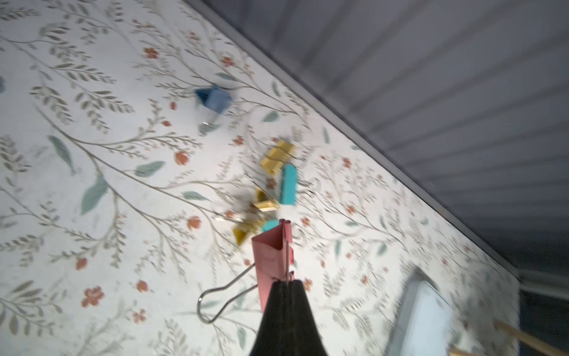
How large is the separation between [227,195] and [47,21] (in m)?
0.251

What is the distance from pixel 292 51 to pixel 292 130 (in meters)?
0.118

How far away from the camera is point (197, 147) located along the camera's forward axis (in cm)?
24.9

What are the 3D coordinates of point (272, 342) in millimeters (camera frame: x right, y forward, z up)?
(-3, 61, -47)

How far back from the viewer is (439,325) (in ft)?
1.090

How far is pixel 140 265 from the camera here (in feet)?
0.681

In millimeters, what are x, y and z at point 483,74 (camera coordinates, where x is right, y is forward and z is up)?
(234, 233, 114)

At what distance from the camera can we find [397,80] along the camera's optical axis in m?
0.282

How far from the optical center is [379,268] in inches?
13.34

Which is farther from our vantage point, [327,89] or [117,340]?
[327,89]

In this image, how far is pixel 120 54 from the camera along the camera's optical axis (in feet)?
0.755

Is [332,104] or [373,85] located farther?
[332,104]

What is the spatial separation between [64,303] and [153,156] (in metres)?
0.147

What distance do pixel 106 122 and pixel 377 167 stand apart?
0.404 meters

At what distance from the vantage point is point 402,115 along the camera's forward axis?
0.326m

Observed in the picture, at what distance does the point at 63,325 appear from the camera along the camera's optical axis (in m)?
0.178

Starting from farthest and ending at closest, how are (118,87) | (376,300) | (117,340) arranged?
(376,300), (118,87), (117,340)
